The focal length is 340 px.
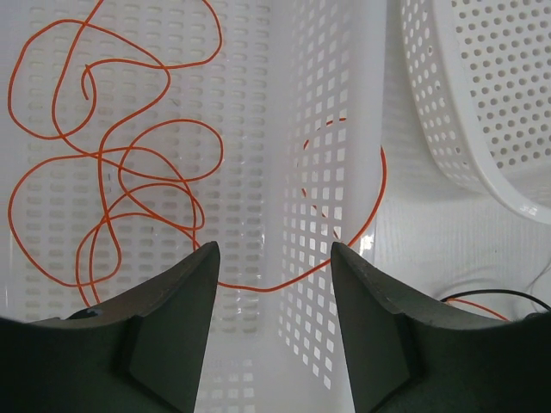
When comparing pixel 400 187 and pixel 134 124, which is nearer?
pixel 134 124

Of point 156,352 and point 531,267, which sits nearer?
point 156,352

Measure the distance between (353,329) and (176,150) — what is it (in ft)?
0.636

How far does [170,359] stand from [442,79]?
0.201m

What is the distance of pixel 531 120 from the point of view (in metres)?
0.288

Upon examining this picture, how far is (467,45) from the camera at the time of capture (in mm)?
277

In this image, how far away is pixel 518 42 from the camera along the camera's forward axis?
283 mm

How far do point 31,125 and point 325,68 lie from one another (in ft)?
0.684

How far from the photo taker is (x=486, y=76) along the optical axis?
0.281m

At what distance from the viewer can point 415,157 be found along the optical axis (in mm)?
280

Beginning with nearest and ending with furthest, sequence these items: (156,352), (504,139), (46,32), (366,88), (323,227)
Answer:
(156,352)
(366,88)
(323,227)
(46,32)
(504,139)

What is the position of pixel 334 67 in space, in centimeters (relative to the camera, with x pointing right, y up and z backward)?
(3.2, 8.0, -18.6)

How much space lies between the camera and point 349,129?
0.173 meters

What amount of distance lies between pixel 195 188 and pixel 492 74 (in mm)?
264

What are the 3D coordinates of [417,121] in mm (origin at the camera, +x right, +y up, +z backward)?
(116, 75, -278)

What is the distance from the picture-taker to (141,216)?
0.824 feet

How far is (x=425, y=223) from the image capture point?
28.4 centimetres

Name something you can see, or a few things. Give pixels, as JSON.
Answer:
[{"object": "orange cable", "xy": [258, 290]}]
